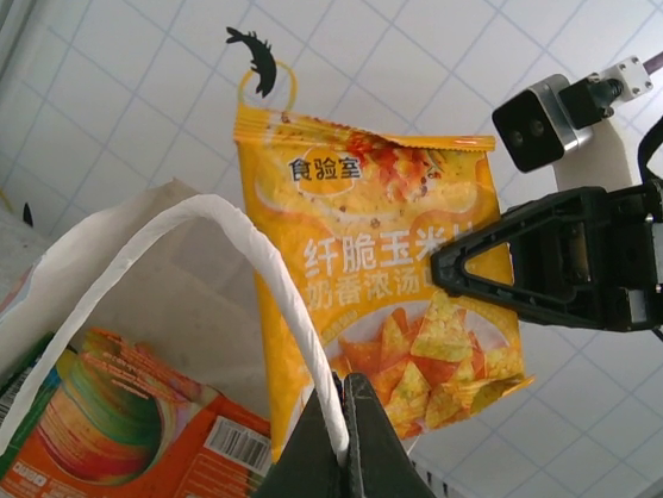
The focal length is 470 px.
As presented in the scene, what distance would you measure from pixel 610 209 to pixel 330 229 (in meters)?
0.134

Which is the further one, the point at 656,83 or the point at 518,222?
the point at 656,83

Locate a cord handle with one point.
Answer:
[256,260]

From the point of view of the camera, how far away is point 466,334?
0.705ft

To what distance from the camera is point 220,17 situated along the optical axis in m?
0.525

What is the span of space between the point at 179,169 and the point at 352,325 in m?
0.452

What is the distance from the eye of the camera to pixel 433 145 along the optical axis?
0.219 meters

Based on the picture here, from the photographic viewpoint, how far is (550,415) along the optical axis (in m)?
0.630

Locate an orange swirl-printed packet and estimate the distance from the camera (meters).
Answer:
(112,427), 0.222 meters

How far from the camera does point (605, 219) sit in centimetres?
21.5

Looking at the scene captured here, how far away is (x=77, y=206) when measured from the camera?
61.5cm

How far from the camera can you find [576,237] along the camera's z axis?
8.55 inches

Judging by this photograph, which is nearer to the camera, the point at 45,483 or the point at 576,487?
the point at 45,483

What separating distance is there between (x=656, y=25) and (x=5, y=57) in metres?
0.731

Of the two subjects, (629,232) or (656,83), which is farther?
(656,83)

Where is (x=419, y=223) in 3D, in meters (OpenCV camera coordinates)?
(0.041, -0.012, 0.215)

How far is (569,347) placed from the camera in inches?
23.48

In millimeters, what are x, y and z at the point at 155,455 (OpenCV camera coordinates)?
(-84, 98, 223)

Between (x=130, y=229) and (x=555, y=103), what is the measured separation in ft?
0.738
